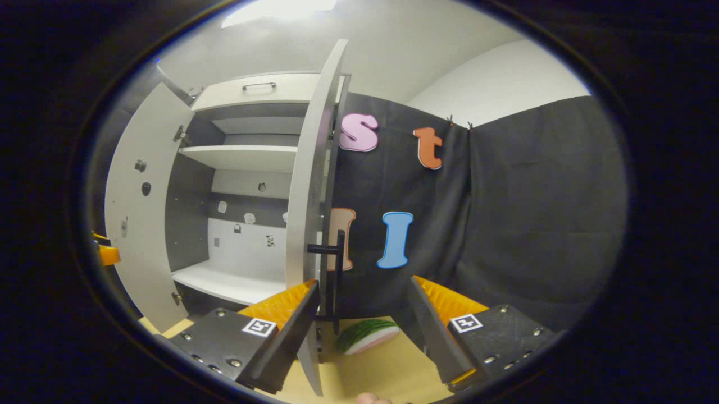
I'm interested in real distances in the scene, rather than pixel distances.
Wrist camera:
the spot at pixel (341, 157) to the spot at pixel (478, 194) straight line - 74.2 cm
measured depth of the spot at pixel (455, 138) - 87.3 cm
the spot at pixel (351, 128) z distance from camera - 74.2 cm
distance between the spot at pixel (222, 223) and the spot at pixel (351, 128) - 72.6 cm
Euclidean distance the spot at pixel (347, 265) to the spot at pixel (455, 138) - 97.3 cm
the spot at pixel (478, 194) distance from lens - 81.9 cm
